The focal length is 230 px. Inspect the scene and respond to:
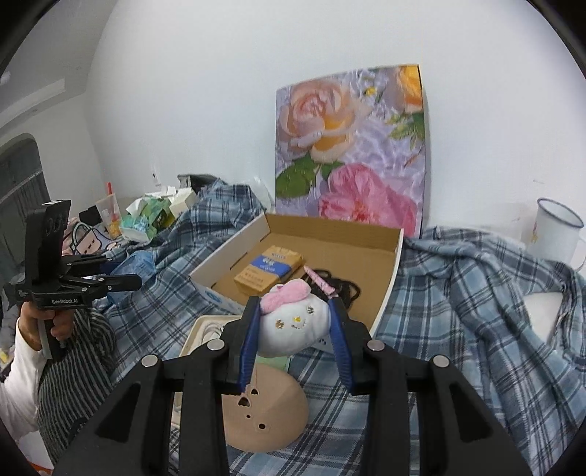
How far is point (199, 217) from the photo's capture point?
457mm

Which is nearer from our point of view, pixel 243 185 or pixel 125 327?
pixel 125 327

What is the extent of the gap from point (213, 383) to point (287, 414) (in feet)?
0.360

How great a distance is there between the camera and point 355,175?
35.0 cm

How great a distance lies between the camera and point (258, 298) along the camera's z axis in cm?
11.6

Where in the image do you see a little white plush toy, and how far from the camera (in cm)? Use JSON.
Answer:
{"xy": [293, 322], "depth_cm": 10.3}

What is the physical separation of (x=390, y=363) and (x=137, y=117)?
4.378 ft

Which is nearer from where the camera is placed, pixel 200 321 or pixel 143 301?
pixel 200 321

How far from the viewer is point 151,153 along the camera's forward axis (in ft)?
2.908

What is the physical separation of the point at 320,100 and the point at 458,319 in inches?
15.80

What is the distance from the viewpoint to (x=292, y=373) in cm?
18.3

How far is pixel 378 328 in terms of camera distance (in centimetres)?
20.7

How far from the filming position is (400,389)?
0.053m

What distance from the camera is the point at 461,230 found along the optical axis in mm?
272

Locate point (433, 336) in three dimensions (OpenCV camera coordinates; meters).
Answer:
(0.140, 0.092, 0.180)

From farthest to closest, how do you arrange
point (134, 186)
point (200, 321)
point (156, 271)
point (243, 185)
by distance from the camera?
1. point (134, 186)
2. point (243, 185)
3. point (156, 271)
4. point (200, 321)

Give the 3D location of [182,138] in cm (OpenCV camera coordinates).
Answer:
(-41.0, -39.3, 70.0)

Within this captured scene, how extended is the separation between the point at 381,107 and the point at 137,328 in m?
0.502
